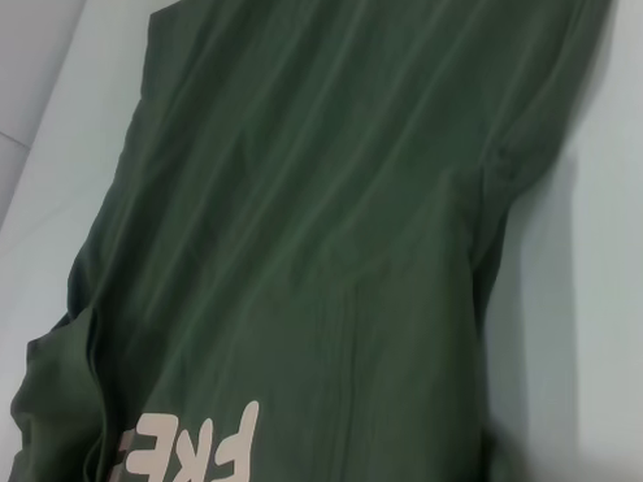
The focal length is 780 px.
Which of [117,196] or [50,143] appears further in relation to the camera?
[50,143]

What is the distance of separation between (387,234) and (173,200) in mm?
261

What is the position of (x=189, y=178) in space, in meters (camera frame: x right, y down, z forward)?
(-0.093, -0.044, 0.556)

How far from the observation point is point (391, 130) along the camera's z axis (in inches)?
14.77

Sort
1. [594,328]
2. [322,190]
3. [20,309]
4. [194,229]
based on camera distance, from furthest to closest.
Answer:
[20,309] > [194,229] > [322,190] > [594,328]

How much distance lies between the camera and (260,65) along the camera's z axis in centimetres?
54.0

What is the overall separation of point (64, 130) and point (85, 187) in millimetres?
225

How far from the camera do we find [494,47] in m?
0.338

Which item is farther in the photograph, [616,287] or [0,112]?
[0,112]

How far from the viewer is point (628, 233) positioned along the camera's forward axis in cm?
24.9

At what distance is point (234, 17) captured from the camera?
600 millimetres

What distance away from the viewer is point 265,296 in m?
0.398

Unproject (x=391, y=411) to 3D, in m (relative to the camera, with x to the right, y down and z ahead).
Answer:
(0.026, 0.062, 0.285)

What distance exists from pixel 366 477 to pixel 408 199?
0.119m

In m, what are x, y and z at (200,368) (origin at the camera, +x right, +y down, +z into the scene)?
(-0.065, 0.068, 0.419)

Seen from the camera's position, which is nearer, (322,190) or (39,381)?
(322,190)

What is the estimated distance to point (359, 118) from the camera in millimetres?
405

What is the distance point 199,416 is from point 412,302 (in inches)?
5.97

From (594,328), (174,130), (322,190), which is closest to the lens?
(594,328)

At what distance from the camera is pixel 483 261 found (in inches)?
11.52

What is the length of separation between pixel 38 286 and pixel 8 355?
0.071 metres

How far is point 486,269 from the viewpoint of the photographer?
290 mm
